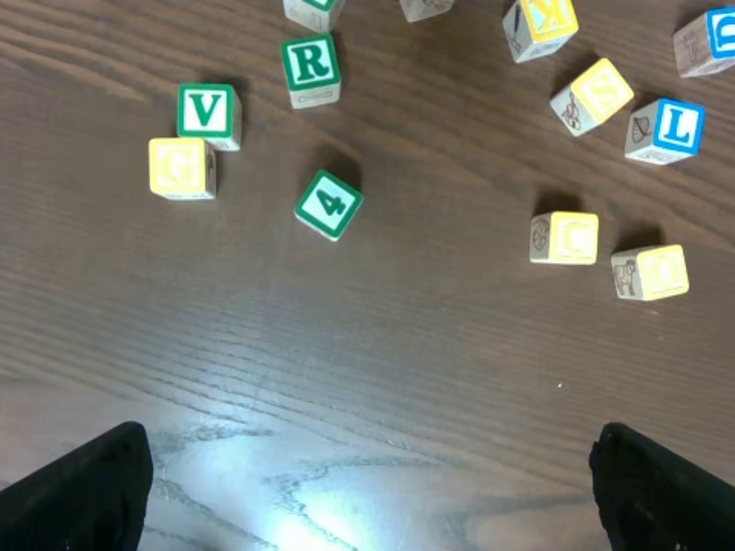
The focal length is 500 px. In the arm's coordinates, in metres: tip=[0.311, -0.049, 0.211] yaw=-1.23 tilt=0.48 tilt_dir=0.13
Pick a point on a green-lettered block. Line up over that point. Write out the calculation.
Green-lettered block: at (328, 205)
Going straight down, the gripper lands at: (328, 333)
Error right in the picture ≈ -0.002 m
Error up in the picture ≈ 0.075 m
Picture right, in the arm's axes = (cos(yaw), sin(yaw)) = (cos(-1.23), sin(-1.23)) = (0.334, -0.942)
Picture up, in the arm's axes = (-sin(yaw), cos(yaw)) = (0.942, 0.334)
Move = error right × picture right + error up × picture up = -0.002 × (0.334, -0.942) + 0.075 × (0.942, 0.334) = (0.070, 0.027) m
Goal = tip + move = (0.311, -0.049) + (0.070, 0.027) = (0.381, -0.022) m
Length of the move = √(0.070² + 0.027²) = 0.075 m
Lined up to begin with (within 0.02 m)? 0.075 ≥ 0.02, so no
